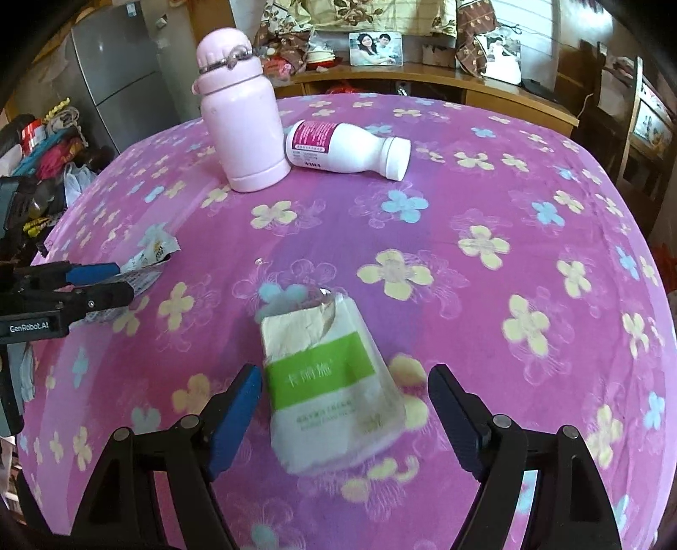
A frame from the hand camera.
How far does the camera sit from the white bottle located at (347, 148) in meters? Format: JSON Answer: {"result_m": 0.195}
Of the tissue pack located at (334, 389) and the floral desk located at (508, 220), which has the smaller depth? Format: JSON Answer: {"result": "tissue pack"}
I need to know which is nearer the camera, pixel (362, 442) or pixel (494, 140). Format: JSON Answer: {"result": "pixel (362, 442)"}
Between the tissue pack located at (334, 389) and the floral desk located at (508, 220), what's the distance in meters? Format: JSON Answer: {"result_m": 0.189}
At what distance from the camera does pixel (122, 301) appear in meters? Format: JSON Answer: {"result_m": 0.145}
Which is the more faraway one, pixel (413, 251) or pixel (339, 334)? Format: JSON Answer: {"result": "pixel (413, 251)"}
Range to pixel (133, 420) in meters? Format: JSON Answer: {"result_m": 0.124}
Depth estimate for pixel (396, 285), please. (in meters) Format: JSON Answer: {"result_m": 0.157}
